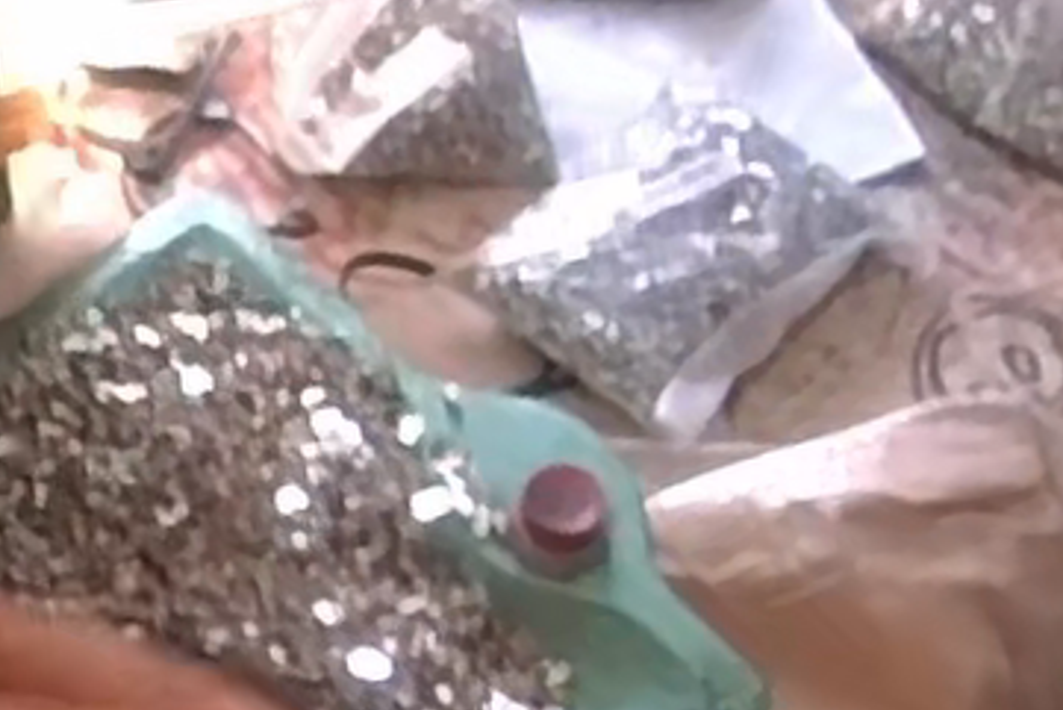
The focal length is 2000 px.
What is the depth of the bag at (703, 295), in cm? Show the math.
Edges: (777, 132), (556, 372)
Actual size ≈ 10.3 cm
Apparent size = sqrt((777 - 556)^2 + (372 - 132)^2) = 326 px
Depth = focal length * actual size / apparent size = 2000 * 10.3 / 326 = 63.2 cm
